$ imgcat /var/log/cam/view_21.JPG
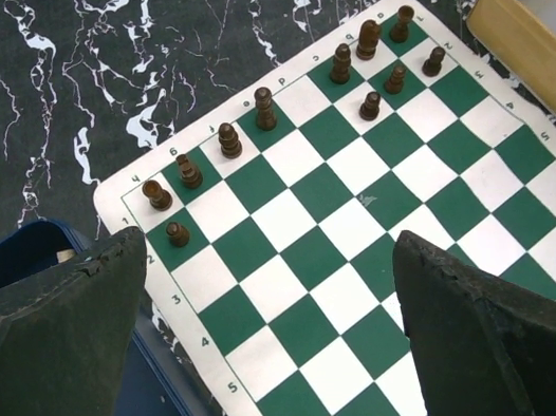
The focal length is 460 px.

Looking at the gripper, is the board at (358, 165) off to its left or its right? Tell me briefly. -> Right, no doubt.
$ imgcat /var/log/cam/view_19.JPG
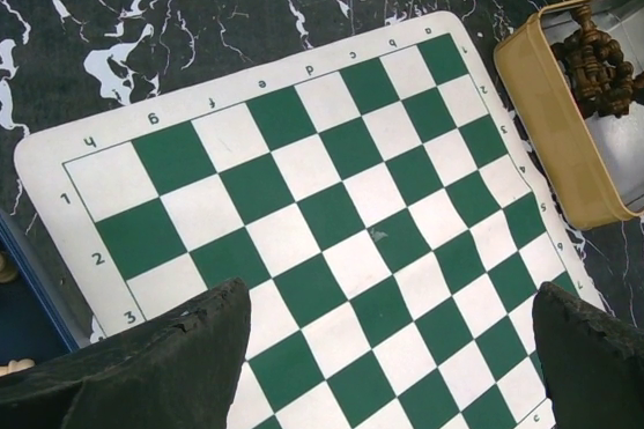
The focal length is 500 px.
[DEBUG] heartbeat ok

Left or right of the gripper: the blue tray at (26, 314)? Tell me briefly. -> Confirmed: left.
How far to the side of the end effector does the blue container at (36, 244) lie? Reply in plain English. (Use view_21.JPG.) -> Roughly 6.5 inches to the left for the blue container at (36, 244).
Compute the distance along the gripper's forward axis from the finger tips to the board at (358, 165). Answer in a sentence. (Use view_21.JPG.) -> The board at (358, 165) is 6.4 inches ahead.
